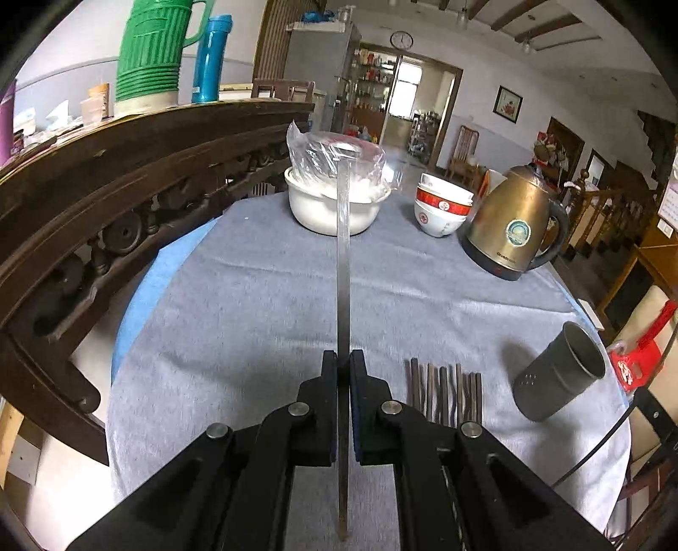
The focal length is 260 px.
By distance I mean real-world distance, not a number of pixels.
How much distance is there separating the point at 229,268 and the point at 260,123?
0.334 m

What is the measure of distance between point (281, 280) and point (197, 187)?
212mm

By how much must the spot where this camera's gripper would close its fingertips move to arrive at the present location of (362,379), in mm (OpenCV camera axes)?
(9, -1, -36)

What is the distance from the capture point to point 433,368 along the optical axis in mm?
276

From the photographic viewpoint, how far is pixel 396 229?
521mm

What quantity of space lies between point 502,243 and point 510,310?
12.9 cm

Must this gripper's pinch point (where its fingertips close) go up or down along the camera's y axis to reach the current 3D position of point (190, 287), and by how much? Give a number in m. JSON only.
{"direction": "up", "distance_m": 0.040}

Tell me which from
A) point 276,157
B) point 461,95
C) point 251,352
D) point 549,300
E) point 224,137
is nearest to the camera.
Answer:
point 251,352

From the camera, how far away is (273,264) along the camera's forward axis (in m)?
0.363

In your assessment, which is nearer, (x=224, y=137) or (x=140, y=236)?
(x=140, y=236)

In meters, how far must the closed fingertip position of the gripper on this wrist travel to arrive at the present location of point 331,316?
0.180

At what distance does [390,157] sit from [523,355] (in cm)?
421.0

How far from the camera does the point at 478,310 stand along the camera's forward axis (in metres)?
0.372

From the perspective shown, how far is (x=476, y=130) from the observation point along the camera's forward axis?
10.863 feet

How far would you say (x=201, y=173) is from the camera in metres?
0.343

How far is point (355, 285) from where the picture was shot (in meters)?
0.362

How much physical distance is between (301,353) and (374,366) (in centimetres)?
7.8

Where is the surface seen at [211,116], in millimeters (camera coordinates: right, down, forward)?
(-191, -262, 293)

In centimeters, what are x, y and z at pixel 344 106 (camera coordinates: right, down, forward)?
(8.1, -230.8, 267.1)

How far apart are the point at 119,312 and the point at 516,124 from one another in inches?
204.99

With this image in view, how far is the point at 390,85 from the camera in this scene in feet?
10.717

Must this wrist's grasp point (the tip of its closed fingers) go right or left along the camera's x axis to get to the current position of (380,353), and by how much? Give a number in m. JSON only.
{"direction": "right", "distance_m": 0.047}

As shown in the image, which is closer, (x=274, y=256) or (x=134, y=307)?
(x=134, y=307)

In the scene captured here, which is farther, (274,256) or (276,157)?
(276,157)

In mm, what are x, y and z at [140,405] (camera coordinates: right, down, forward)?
(-186, 108, 175)

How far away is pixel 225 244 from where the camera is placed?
37.6 cm

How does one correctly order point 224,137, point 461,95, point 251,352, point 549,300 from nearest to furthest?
1. point 251,352
2. point 224,137
3. point 549,300
4. point 461,95
